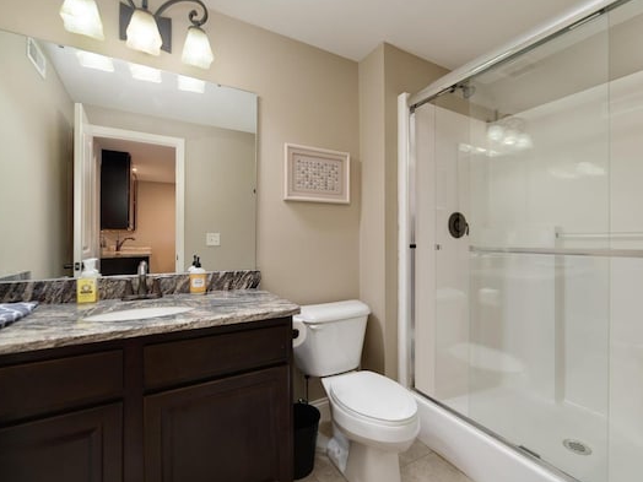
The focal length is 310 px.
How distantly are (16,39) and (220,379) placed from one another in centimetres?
156

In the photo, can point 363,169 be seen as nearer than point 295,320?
No

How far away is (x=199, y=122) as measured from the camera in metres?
1.65

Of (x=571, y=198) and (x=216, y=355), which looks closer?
(x=216, y=355)

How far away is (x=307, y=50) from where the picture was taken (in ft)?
6.20

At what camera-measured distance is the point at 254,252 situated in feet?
5.75

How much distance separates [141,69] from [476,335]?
247 cm

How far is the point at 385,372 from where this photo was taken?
1.88 meters

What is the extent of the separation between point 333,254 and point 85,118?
1401 millimetres

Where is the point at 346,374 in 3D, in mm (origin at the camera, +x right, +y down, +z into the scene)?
(140, 709, 1641)

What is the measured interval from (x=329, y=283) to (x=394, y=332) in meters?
0.51

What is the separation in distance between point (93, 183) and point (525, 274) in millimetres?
2493

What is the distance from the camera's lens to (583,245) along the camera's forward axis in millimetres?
1753

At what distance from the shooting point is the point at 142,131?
153cm

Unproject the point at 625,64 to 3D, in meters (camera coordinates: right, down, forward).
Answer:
(1.61, -0.93, 1.52)

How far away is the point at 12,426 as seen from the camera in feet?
2.86

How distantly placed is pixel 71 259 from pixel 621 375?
2.81 metres

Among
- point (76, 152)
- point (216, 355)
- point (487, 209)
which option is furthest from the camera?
point (487, 209)

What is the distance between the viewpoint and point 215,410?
1.12 metres

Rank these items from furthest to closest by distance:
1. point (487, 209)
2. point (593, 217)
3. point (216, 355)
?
1. point (487, 209)
2. point (593, 217)
3. point (216, 355)

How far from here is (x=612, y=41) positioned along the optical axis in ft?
5.12

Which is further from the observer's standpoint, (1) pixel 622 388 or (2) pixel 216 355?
(1) pixel 622 388

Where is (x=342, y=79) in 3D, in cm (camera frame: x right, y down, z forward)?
(15, -107, 201)
